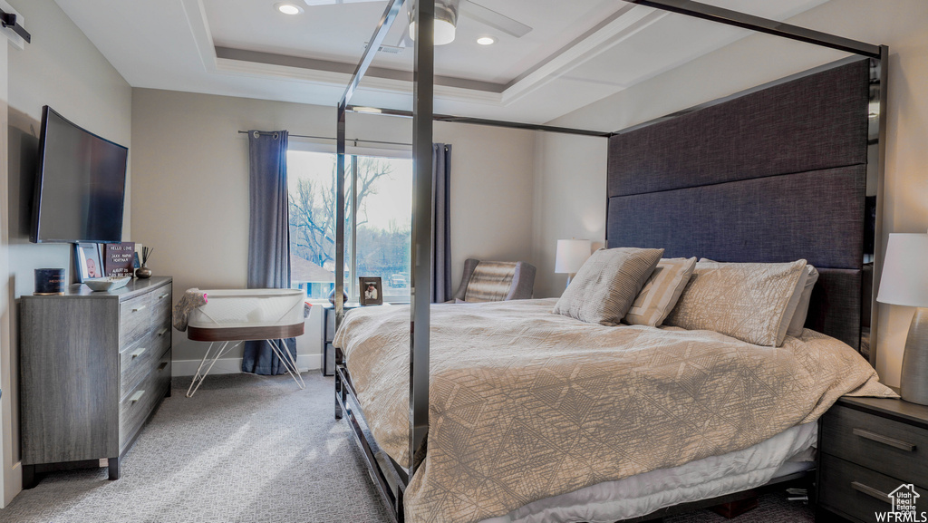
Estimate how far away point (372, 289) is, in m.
3.602
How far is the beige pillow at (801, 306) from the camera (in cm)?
227.7
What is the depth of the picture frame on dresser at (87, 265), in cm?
303.5
